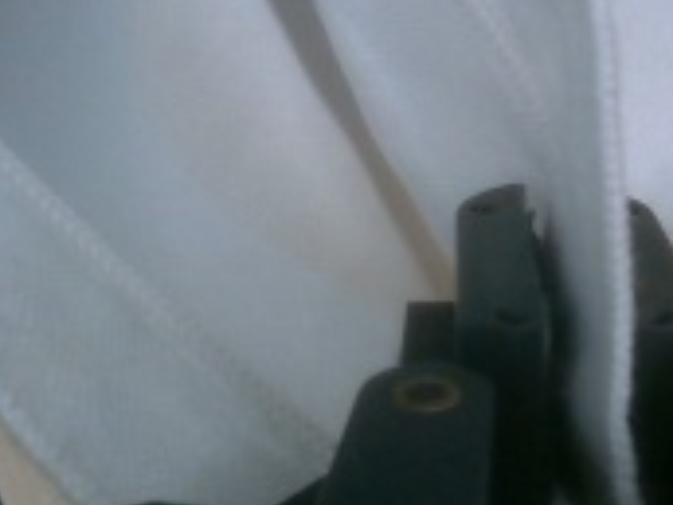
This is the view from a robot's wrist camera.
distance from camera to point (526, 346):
79 millimetres
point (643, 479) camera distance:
78 millimetres
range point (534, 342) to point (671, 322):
13 millimetres
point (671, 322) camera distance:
77 millimetres
